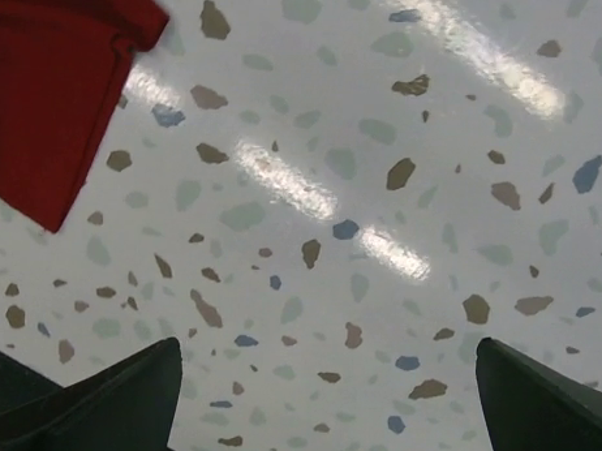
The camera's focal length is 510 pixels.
sideways offset of the large deep red cloth t-shirt at [18, 54] from fingertips ... Left by 171 millimetres
fingers to the large deep red cloth t-shirt at [18, 54] forward along the tool axis ... 195 millimetres
